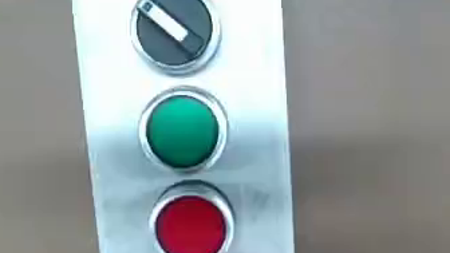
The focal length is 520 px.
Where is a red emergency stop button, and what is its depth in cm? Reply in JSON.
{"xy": [193, 218], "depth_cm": 17.2}
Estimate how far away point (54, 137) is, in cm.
24.9
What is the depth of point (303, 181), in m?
0.25
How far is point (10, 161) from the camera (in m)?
0.25
